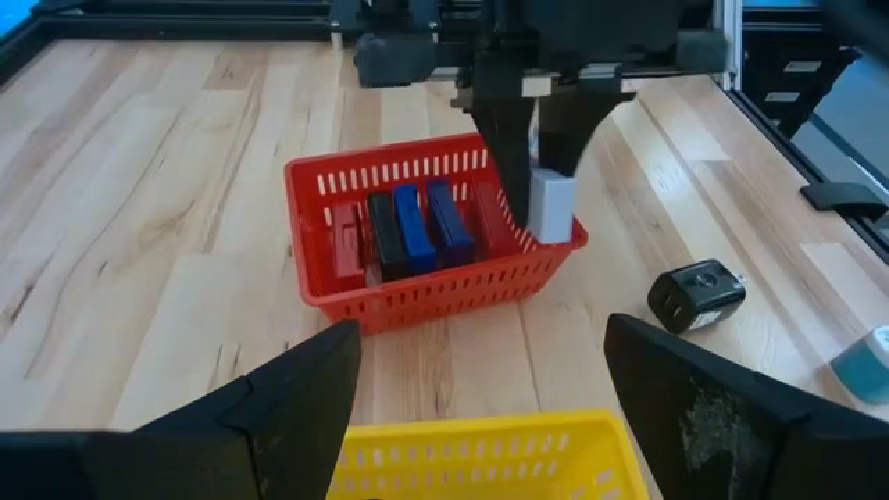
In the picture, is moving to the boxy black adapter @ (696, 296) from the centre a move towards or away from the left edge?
away from

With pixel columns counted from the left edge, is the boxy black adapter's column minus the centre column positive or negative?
positive

